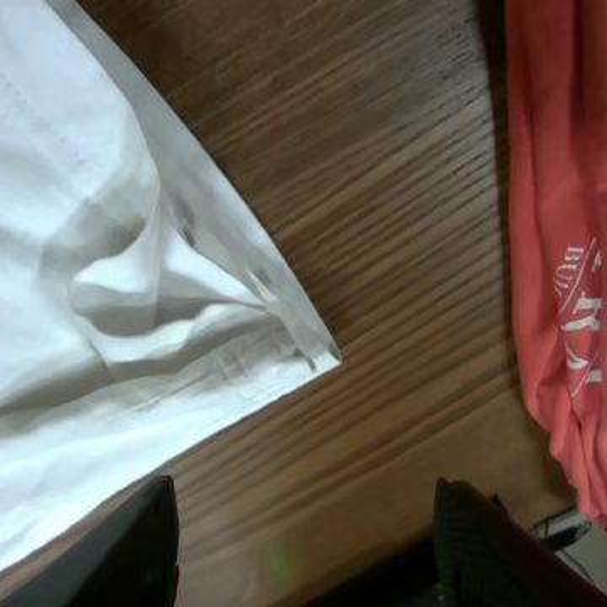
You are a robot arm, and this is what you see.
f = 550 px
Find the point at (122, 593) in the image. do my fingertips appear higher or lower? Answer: higher
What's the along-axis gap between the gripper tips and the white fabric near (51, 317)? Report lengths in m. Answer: 0.087
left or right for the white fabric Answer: left
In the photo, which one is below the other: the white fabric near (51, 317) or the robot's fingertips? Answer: the robot's fingertips
